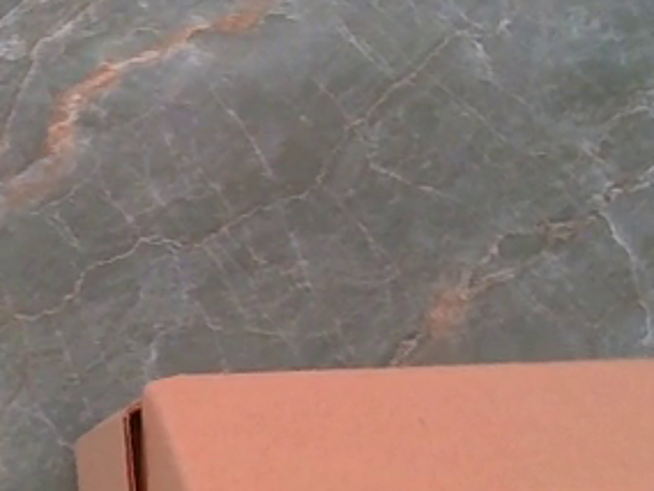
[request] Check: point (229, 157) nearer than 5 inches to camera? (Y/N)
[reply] N
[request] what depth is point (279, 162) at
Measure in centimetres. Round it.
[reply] 25 centimetres
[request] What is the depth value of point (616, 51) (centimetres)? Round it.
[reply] 30 centimetres
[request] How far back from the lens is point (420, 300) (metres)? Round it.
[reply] 0.25 metres
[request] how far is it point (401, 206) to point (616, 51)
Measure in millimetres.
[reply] 94 millimetres
